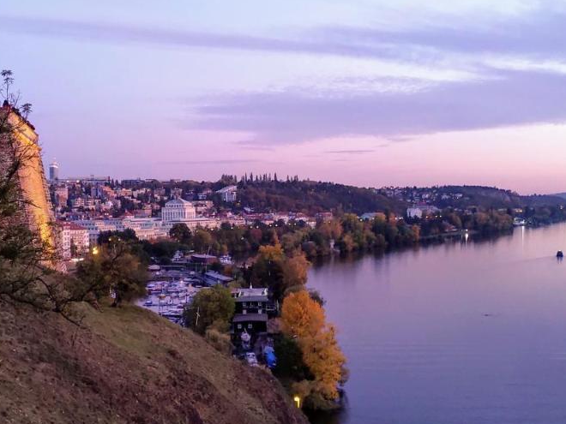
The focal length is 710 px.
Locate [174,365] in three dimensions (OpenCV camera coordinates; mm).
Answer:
(-2274, 3216, 14614)

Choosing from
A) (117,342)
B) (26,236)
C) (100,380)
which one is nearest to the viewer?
(26,236)

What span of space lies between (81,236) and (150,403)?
2420 centimetres

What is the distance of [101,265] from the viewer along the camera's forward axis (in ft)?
24.7

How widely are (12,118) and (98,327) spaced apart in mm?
5219

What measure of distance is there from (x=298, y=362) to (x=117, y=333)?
56.8 ft

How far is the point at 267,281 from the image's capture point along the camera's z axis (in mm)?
57066

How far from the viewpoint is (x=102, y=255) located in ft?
29.6

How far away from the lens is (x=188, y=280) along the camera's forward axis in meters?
62.9

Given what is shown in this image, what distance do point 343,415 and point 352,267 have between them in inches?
1952

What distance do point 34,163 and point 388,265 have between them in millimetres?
63673

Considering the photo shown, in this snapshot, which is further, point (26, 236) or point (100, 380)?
point (100, 380)

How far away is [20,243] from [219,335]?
24.7 m

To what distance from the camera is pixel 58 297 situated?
25.5 ft

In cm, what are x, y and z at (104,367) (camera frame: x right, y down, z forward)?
(-316, 274, 1224)

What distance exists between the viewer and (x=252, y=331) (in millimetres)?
46169

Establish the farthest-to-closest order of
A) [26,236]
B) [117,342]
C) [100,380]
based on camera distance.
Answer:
[117,342] > [100,380] > [26,236]

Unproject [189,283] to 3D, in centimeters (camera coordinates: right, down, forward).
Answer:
(-804, 622, 6048)

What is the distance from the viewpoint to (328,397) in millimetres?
29314

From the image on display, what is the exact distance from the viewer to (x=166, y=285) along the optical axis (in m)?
56.9

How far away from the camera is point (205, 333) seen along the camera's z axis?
33.1 m

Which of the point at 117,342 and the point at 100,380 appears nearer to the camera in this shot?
the point at 100,380
